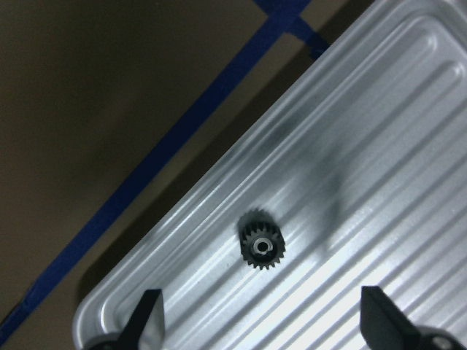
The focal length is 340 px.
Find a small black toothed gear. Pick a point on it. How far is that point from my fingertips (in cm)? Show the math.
Where the fingertips would meet: pixel (259, 297), depth ≈ 16.0 cm
Small black toothed gear: pixel (261, 240), depth ≈ 16.4 cm
Forward = object depth − fingertip depth = 16.4 − 16.0 = 0.4 cm
Right of the fingertips ≈ 0.1 cm
Down from the fingertips ≈ -2.6 cm
Distance = √(forward² + right² + down²) = √(0.4² + 0.1² + (-2.6)²) = 2.6 cm
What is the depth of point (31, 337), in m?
0.184
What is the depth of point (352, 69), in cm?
16.2
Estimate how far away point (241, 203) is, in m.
0.171
